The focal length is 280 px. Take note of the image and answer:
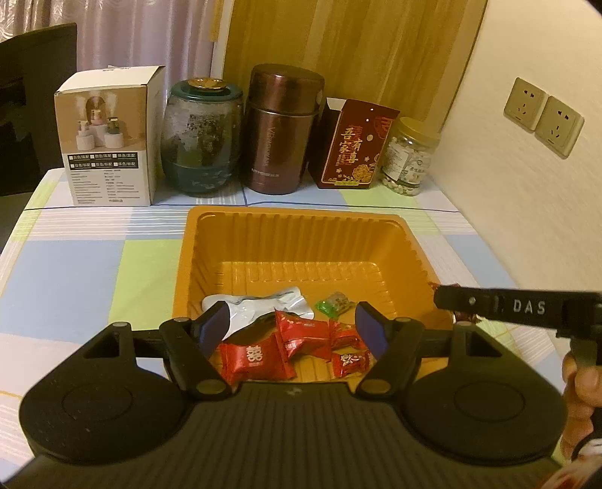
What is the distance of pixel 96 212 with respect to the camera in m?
0.335

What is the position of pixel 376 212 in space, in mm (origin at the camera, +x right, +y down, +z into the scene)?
(144, -45, 477)

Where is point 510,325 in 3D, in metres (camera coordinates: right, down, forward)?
(0.348, 0.141, 0.336)

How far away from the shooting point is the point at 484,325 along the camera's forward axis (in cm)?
32.9

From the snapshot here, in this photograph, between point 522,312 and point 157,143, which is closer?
point 522,312

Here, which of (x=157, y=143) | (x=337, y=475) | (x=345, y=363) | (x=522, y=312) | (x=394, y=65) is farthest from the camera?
(x=394, y=65)

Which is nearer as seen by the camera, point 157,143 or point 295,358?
point 295,358

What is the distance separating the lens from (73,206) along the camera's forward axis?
33.1 centimetres

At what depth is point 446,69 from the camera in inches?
18.08

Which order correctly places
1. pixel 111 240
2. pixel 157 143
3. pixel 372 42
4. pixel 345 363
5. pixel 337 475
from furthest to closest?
pixel 372 42, pixel 157 143, pixel 111 240, pixel 345 363, pixel 337 475

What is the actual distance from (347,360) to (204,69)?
1.228 meters

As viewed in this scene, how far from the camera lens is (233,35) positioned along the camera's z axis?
13.54 inches

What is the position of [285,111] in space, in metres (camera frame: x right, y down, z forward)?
(-0.012, -0.178, 0.368)

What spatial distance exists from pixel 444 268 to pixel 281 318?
0.972ft

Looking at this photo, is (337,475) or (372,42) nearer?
(337,475)

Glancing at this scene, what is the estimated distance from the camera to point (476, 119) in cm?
47.9

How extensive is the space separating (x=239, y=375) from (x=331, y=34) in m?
0.499

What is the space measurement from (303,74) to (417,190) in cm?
33.7

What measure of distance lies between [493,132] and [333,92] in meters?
0.344

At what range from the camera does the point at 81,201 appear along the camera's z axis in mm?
329

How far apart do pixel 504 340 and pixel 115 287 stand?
528mm

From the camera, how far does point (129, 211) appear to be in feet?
1.166

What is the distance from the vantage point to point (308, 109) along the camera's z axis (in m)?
0.381
